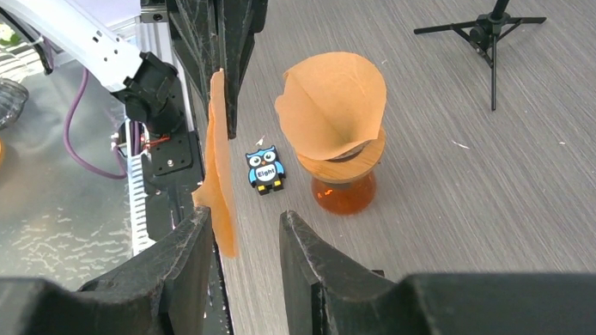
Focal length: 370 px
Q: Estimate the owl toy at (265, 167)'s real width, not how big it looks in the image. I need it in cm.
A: 5.4 centimeters
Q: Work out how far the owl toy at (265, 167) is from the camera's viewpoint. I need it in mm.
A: Roughly 562 millimeters from the viewpoint.
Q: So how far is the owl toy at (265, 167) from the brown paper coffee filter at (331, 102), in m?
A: About 0.189 meters.
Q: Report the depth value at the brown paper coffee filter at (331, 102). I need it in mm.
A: It's 397 millimeters away.
